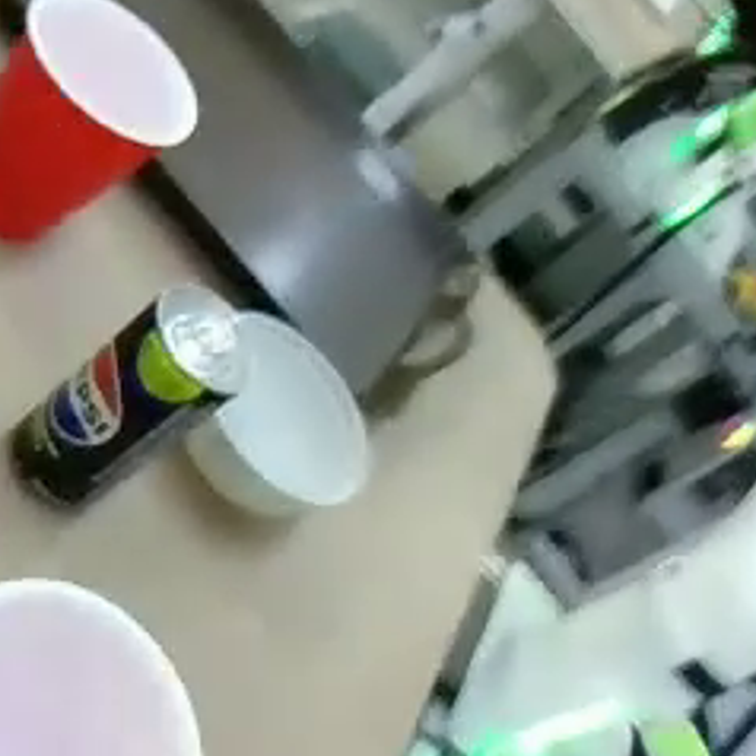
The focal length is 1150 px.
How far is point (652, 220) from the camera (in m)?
2.195
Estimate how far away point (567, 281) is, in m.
2.515
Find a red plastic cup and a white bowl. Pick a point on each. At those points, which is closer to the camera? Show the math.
Red plastic cup: at (90, 96), depth ≈ 51.4 cm
White bowl: at (281, 452), depth ≈ 60.1 cm
Comparison: 51.4 < 60.1
Closer to the camera: red plastic cup
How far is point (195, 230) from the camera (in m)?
0.689
